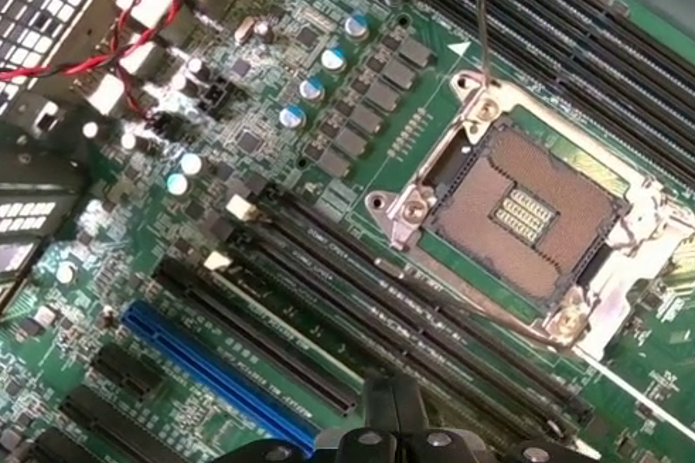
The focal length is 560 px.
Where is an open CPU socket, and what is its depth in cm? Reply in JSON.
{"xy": [527, 208], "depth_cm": 21.0}
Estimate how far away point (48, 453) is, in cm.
20.5
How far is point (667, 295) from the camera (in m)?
0.21
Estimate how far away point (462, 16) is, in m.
0.21
